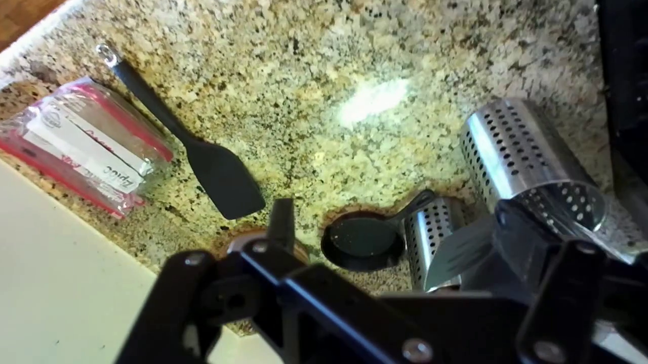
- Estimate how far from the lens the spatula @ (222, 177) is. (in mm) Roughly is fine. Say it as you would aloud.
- Six hundred thirty-nine millimetres
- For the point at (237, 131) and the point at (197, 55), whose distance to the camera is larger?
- The point at (237, 131)
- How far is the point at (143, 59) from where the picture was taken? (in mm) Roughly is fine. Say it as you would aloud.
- Five hundred nineteen millimetres
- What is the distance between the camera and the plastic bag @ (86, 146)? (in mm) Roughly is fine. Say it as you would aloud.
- Five hundred thirty-two millimetres
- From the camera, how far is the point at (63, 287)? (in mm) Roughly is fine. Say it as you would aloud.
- Five hundred forty-three millimetres
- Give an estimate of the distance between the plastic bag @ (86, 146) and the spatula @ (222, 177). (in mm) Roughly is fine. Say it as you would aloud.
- Two hundred one millimetres
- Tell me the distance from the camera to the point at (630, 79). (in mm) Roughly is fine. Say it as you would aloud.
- Four hundred seventy-six millimetres
